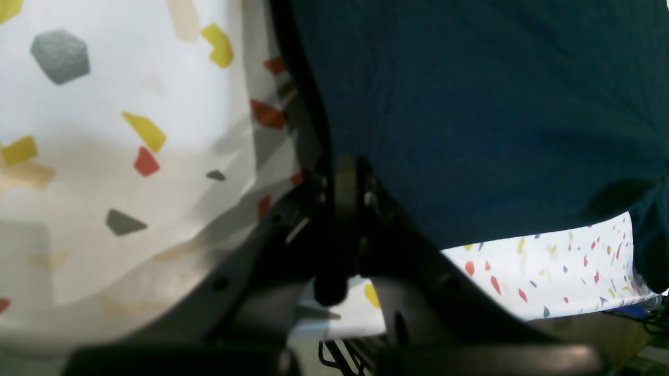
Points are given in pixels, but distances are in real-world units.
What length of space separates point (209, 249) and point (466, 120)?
13.7 cm

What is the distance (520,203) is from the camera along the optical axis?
18.8cm

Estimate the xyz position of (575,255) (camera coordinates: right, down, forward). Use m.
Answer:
(0.208, 0.057, 0.249)

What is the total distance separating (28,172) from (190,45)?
56mm

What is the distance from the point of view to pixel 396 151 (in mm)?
133

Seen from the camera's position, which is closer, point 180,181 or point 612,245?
point 180,181

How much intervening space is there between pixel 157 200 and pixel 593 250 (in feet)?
1.161

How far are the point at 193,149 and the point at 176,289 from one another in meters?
0.044

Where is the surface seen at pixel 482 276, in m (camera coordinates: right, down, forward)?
(0.089, 0.053, 0.176)

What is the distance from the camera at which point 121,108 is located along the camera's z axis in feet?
0.266

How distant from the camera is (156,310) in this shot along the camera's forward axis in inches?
3.34

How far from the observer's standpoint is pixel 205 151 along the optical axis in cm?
9.4

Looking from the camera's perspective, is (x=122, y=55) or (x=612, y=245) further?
(x=612, y=245)

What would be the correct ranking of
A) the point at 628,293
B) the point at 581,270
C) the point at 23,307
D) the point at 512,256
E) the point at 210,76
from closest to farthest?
1. the point at 23,307
2. the point at 210,76
3. the point at 512,256
4. the point at 581,270
5. the point at 628,293

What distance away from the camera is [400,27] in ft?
0.398

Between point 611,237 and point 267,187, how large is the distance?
1.182ft

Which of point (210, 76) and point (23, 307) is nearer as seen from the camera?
point (23, 307)

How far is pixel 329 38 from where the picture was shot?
10.6 centimetres

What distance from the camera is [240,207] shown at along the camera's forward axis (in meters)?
0.101

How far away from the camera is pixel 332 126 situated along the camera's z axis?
0.113m

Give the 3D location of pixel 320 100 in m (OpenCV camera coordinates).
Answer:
(-0.007, -0.035, 0.108)

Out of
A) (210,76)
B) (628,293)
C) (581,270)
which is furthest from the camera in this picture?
(628,293)

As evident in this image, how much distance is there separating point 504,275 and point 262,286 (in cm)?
18.0
